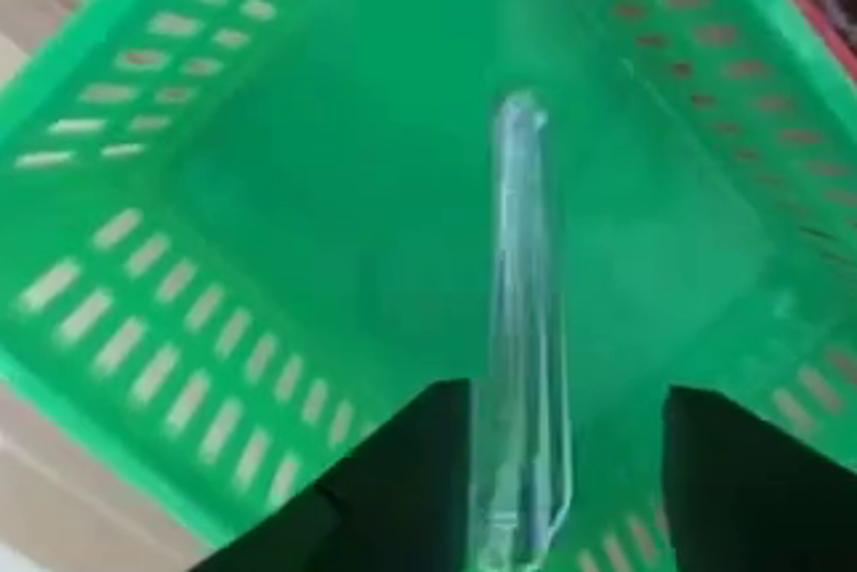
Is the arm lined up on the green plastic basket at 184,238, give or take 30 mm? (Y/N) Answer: N
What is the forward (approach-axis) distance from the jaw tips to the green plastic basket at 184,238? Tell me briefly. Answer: 63 mm along the approach axis.
